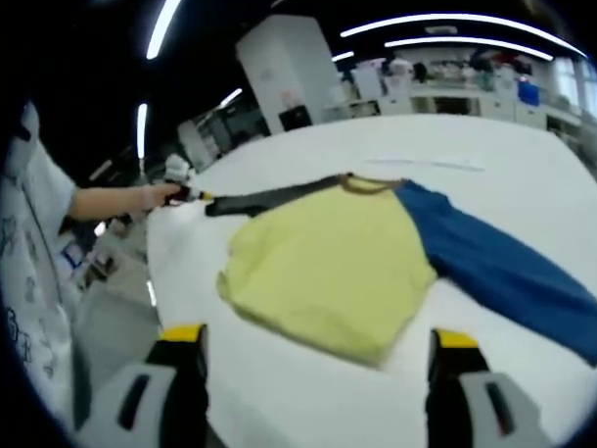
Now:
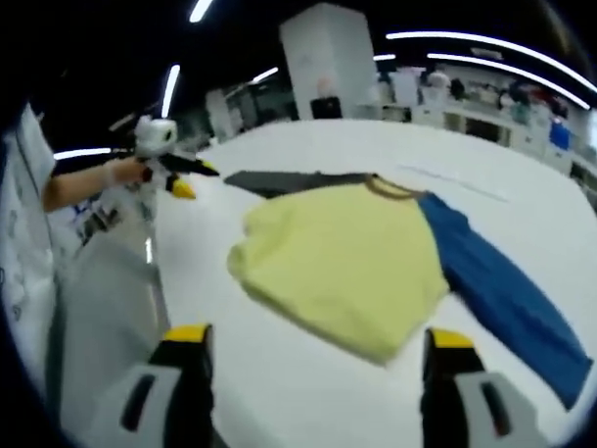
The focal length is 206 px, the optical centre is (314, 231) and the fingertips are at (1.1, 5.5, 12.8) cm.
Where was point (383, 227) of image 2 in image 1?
[362, 226]
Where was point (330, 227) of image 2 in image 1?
[310, 236]
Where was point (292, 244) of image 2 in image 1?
[274, 259]
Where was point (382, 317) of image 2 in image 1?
[369, 317]
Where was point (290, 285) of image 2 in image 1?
[277, 300]
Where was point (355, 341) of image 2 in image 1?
[345, 346]
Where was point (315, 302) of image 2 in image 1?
[300, 314]
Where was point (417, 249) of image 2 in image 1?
[398, 241]
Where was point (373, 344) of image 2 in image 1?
[364, 347]
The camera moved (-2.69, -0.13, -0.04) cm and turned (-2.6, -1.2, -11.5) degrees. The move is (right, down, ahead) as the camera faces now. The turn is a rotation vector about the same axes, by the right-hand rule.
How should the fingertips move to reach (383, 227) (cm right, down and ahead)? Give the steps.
Match in image 1: (362, 226)
Lens distortion: too large to triangulate
Estimated depth ≈ 29.4 cm
Right of the camera ≈ 10.2 cm
Down from the camera ≈ -0.6 cm
From the fingertips = (right, down, depth) - fingertips = (10.2, -0.6, 29.4) - (1.1, 5.5, 12.8) = (9.1, -6.1, 16.6) cm
Would the fingertips close on that exact spot? no
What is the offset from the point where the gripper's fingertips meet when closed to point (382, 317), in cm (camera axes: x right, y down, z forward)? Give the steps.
Match in image 1: (369, 317)
Lens distortion: too large to triangulate
Estimated depth ≈ 18.5 cm
Right of the camera ≈ 6.8 cm
Down from the camera ≈ 8.5 cm
From the fingertips = (right, down, depth) - fingertips = (6.8, 8.5, 18.5) - (1.1, 5.5, 12.8) = (5.7, 3.0, 5.7) cm
Would the fingertips close on that exact spot? no
